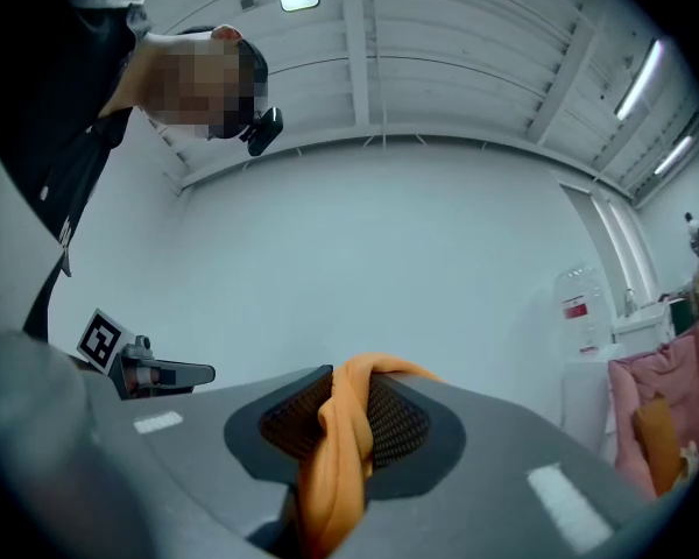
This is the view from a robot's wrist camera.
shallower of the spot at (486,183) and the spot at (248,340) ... the spot at (248,340)
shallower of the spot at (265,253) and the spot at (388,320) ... the spot at (388,320)
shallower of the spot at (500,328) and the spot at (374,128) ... the spot at (500,328)
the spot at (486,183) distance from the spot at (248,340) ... 197.7 centimetres
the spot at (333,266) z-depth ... 97.0 centimetres
